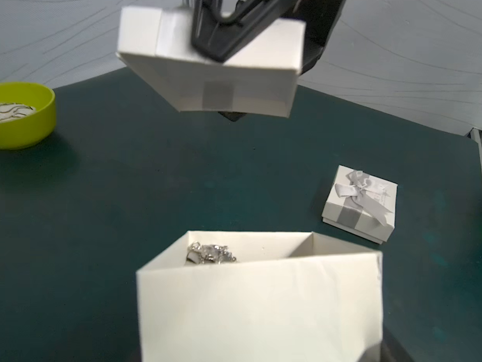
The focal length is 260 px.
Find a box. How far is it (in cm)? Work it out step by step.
Location: (275, 315)
Opposite edges: (138, 314), (381, 297)
Span in pixels = sqrt((381 - 138)^2 + (314 - 297)^2) = 244 px
Physical span ≈ 6.1 cm
Depth = focal length * physical span / span in pixels = 260 * 6.1 / 244 = 6.5 cm
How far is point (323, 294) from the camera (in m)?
0.067
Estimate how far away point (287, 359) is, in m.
0.064
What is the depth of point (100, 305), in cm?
22.3
